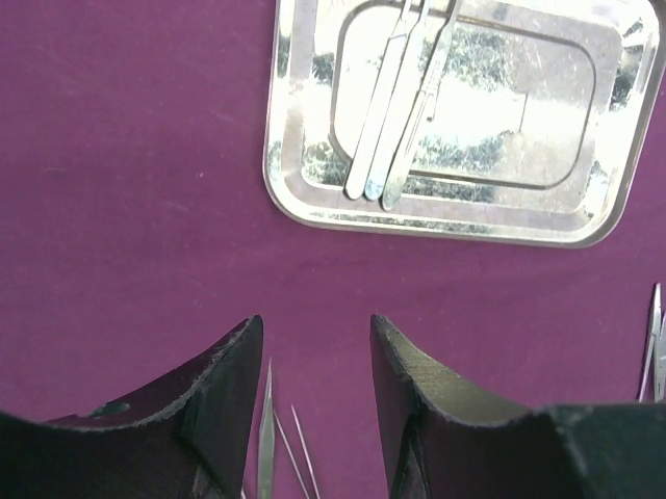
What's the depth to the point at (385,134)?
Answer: ~24.2 centimetres
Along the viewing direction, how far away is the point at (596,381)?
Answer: ~32.6 centimetres
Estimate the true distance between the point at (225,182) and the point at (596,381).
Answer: ~32.4 centimetres
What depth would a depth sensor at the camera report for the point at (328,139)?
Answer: ~23.6 centimetres
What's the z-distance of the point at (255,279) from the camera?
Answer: ~24.6 centimetres
